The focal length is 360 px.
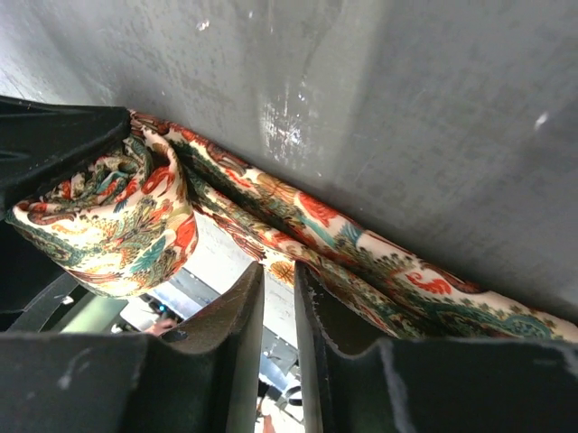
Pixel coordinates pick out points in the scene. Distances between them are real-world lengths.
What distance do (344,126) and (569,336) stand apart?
2.69 inches

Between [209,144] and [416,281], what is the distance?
0.076 meters

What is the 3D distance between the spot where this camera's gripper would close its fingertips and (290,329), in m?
0.132

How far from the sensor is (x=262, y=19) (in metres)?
0.067

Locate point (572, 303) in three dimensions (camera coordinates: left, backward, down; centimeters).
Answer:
(-6.1, -7.6, 1.8)

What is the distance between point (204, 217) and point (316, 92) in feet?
0.394

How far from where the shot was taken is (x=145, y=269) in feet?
0.426

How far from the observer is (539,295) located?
0.261 ft

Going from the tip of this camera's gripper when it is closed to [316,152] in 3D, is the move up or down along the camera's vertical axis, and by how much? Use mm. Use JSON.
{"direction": "up", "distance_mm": 37}

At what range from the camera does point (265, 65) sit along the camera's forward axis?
7.6 cm

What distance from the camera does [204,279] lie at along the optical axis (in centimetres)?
32.4

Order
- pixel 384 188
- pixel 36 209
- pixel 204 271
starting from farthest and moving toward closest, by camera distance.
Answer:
1. pixel 204 271
2. pixel 36 209
3. pixel 384 188

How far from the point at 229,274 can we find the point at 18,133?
15.2 centimetres

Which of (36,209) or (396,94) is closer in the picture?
(396,94)

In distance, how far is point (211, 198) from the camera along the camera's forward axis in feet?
0.432

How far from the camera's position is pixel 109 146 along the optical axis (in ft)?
0.407

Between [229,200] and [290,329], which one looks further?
[290,329]

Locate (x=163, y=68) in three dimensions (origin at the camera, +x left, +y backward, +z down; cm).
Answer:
(3.6, -10.0, -4.3)

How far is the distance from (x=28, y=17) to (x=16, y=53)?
4.9cm

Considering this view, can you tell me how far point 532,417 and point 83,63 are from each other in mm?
158

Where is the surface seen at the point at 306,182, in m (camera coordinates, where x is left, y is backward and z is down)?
(-0.005, -0.101, -0.011)

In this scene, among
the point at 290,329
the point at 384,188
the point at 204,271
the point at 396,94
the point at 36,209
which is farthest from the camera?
the point at 204,271

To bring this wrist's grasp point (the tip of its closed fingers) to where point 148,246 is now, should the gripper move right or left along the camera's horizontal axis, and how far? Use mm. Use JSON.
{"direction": "left", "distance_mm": 46}

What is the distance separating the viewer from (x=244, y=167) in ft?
0.363

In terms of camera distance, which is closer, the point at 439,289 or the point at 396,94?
the point at 396,94

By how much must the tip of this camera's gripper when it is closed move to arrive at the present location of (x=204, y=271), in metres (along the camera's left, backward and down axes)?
(0.067, -0.147, 0.024)

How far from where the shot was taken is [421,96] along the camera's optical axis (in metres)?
0.060
